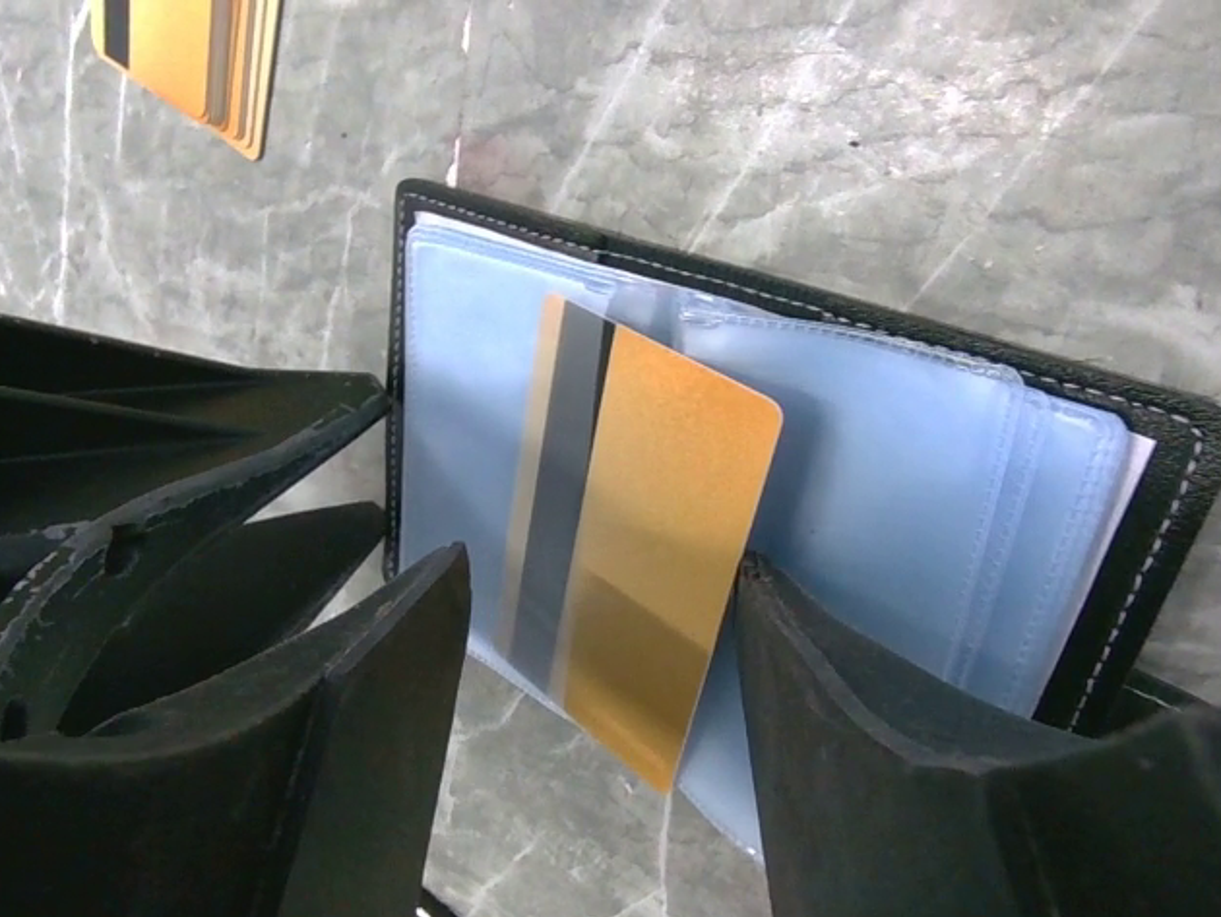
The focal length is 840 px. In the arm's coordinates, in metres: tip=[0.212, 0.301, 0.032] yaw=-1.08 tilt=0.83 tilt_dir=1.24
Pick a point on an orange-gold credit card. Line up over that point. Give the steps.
Orange-gold credit card: pixel (652, 435)
Going straight down, the gripper lands at: (627, 550)
Offset right in the image: about 0.005 m
Offset up in the image: about 0.024 m
Image right, in the arm's axes = (cos(yaw), sin(yaw)) = (cos(-1.08), sin(-1.08)) = (0.471, -0.882)
Image up, in the arm's axes = (-sin(yaw), cos(yaw)) = (0.882, 0.471)
Move = offset right * image right + offset up * image up = 0.005 * (0.471, -0.882) + 0.024 * (0.882, 0.471) = (0.024, 0.007) m
Target = tip + move = (0.212, 0.301) + (0.024, 0.007) = (0.236, 0.308) m
Length of the move = sqrt(0.024^2 + 0.007^2) = 0.025 m
Lined up before the move (within 0.02 m)? 0.025 >= 0.02, so no
